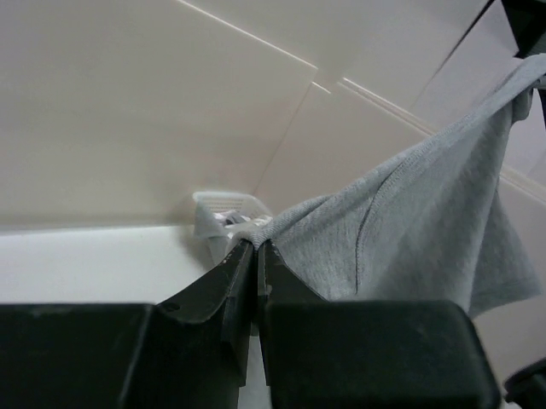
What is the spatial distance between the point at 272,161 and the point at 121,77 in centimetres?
53.6

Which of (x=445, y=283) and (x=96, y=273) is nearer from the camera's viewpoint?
(x=445, y=283)

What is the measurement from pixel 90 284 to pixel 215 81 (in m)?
0.52

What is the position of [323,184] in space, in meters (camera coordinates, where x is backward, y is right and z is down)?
(-0.937, 0.161, -0.070)

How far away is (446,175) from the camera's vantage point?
23.2cm

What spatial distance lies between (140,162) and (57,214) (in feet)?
0.72

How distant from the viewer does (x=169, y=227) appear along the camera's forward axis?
946 mm

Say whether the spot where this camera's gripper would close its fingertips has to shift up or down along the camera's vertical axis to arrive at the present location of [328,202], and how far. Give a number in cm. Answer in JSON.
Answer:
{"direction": "up", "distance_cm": 2.0}

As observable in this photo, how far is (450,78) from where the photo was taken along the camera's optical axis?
1.14 m

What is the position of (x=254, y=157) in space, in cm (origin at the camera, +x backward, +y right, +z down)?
(-102.0, -3.7, -15.9)

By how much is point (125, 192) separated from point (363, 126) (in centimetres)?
62.3

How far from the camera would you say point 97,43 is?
58.6 centimetres

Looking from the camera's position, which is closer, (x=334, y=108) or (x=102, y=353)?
(x=102, y=353)

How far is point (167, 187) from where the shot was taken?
35.27 inches

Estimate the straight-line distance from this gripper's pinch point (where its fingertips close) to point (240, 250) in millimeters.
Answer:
26

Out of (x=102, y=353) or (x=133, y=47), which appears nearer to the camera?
(x=102, y=353)

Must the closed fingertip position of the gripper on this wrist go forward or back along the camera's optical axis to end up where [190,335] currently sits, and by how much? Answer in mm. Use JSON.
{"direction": "back", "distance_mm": 104}

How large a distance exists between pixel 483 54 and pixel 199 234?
3.538 feet

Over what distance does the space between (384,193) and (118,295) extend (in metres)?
0.65

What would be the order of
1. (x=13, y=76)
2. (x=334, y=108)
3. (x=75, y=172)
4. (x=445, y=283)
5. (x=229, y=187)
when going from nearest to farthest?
(x=445, y=283) < (x=13, y=76) < (x=75, y=172) < (x=334, y=108) < (x=229, y=187)

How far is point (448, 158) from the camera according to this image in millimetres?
226

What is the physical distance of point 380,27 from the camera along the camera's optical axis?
93.1 centimetres

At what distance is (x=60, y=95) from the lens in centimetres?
60.6

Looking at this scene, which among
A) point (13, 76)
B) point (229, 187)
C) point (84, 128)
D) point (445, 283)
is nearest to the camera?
point (445, 283)

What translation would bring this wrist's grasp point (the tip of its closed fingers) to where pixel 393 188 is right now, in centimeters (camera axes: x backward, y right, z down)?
(-3.9, 7.7, -2.8)

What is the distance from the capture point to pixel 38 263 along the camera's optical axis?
662 millimetres

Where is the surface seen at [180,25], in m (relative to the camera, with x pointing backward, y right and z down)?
(-0.647, -0.169, -0.361)
